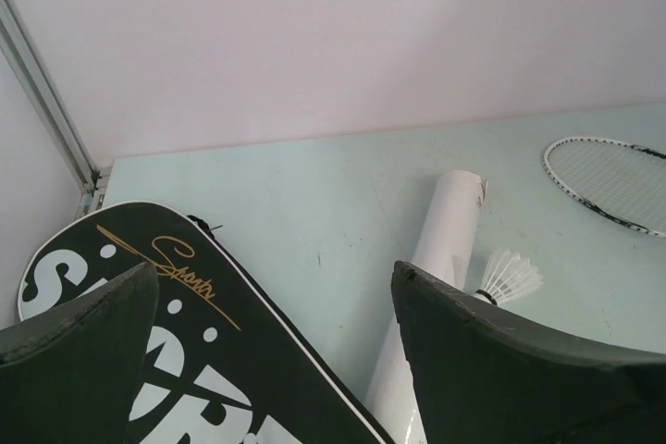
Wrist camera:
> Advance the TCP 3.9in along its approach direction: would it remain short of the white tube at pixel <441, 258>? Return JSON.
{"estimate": true}
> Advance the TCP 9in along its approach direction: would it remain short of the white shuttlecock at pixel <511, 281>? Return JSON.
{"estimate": false}
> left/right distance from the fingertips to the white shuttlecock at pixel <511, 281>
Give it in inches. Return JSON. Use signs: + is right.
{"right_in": 10.5}
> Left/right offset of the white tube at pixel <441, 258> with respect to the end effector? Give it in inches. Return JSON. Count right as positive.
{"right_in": 7.3}
